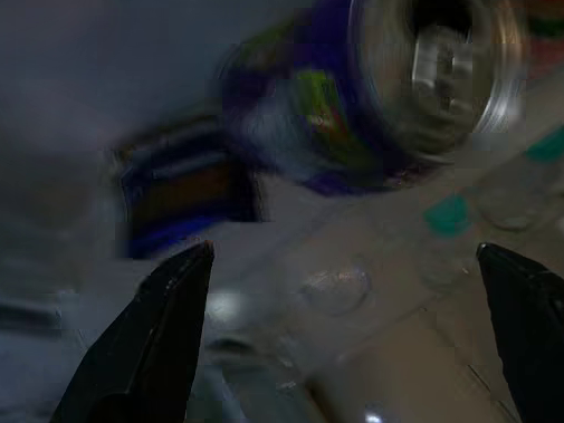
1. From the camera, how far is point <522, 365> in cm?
About 8.5 cm from the camera.
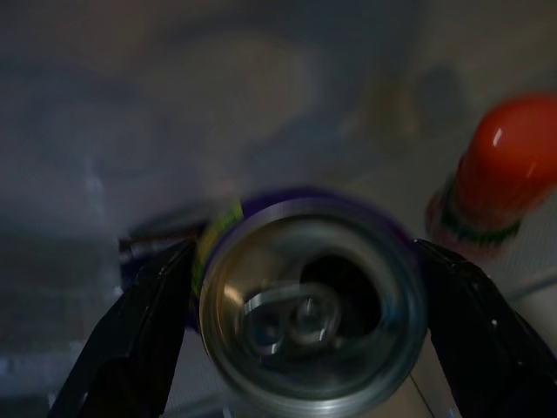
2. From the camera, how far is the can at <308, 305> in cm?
About 8.7 cm from the camera.
